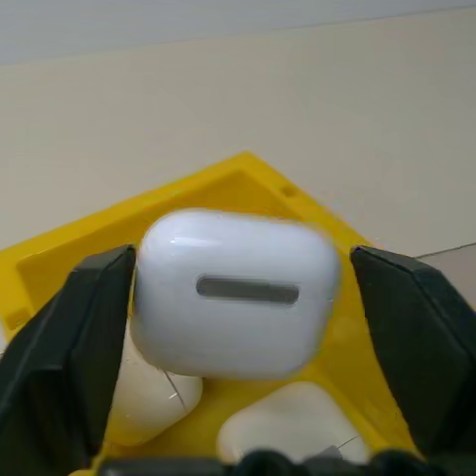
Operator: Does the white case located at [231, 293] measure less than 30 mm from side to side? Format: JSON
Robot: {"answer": false}
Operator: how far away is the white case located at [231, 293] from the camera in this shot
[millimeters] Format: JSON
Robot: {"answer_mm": 90}
